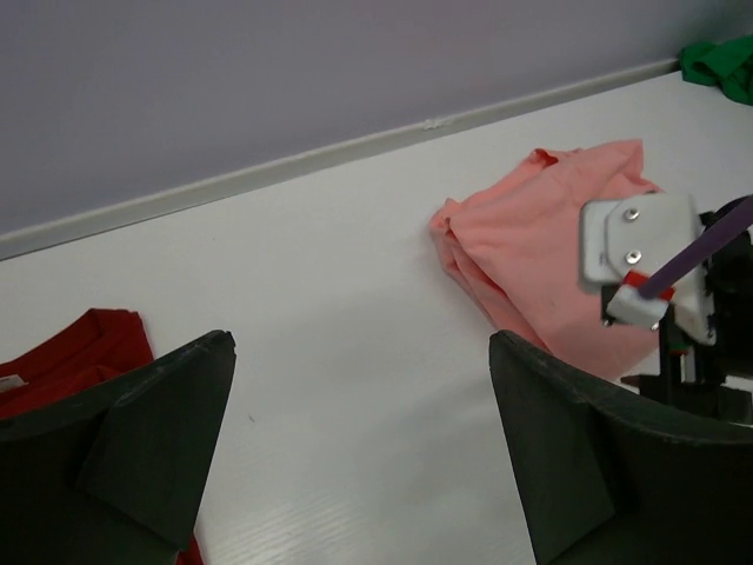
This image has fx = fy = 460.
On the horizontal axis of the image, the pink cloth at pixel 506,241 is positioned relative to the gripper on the right.
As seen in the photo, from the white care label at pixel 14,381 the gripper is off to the right.
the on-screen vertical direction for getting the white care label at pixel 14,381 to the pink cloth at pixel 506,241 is up
